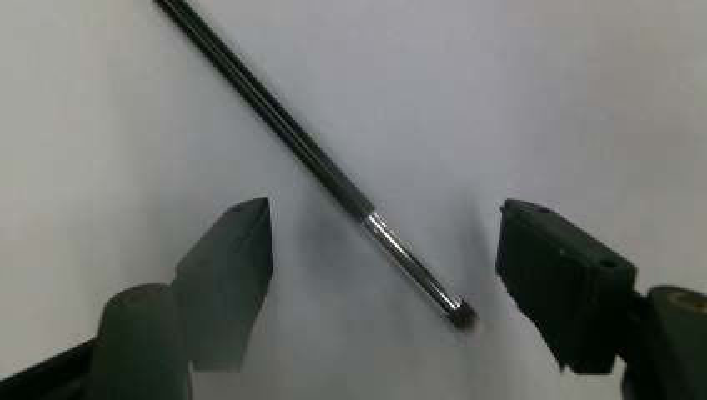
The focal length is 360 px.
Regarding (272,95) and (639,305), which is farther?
(272,95)

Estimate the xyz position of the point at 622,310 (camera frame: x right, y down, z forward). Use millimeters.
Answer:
(48, 20, 64)

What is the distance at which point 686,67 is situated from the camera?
0.387 ft

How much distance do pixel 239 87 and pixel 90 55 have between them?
0.167ft

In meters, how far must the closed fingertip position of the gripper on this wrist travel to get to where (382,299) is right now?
0.028

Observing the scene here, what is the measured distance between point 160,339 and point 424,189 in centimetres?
8.8

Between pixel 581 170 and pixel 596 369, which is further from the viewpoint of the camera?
pixel 581 170

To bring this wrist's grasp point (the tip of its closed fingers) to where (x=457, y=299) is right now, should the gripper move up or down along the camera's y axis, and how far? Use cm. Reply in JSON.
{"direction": "down", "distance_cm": 2.7}

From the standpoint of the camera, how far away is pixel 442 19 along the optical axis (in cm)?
11.7

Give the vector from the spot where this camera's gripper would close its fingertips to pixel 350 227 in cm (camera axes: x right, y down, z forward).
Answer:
(-0.9, 0.3, 0.7)

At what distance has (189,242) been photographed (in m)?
0.120

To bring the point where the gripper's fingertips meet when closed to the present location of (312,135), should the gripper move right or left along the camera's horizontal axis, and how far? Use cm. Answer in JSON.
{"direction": "left", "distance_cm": 2.2}

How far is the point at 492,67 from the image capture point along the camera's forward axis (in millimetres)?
118

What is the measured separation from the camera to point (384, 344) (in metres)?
0.122

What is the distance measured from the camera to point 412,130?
11.8cm

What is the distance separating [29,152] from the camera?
0.118 meters

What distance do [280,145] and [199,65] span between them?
1.46 inches

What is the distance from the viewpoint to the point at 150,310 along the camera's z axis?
0.057m

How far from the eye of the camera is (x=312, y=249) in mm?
120

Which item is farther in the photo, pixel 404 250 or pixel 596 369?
pixel 404 250

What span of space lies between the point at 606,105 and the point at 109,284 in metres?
0.175

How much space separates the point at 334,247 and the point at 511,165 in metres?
0.064

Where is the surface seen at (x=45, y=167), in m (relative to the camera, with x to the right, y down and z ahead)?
(-0.101, -0.010, 0.118)

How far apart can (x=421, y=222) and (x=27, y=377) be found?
9.9 centimetres

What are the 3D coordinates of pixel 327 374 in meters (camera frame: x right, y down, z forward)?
(-0.009, 0.059, 0.122)
